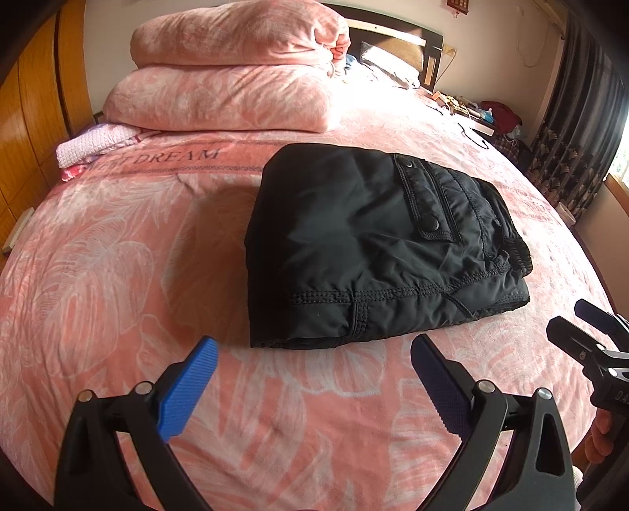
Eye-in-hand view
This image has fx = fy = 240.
How much more remote from the camera is the spot at pixel (x=396, y=245) than the spot at pixel (x=322, y=305)?
A) 2.3 cm
B) 4.9 cm
B) 4.9 cm
How much more remote from the camera is the spot at pixel (x=496, y=124) than the spot at pixel (x=418, y=328)?
A) 108.9 cm
B) 30.2 cm
C) 207.1 cm
D) 57.3 cm
A) 108.9 cm
How much more remote from the camera is the spot at pixel (x=444, y=129) than the spot at pixel (x=189, y=389)?
A) 17.5 cm
B) 33.2 cm
C) 63.1 cm
D) 119.9 cm
C) 63.1 cm
So how far away from us is the spot at pixel (x=263, y=454) in this picture?
A) 14.3 cm
B) 3.7 cm
C) 7.3 cm
A) 14.3 cm
What's the spatial distance between the spot at pixel (x=263, y=454) and the spot at pixel (x=418, y=328)?
A) 9.8 cm
B) 15.4 cm
C) 24.3 cm
D) 38.4 cm
B) 15.4 cm
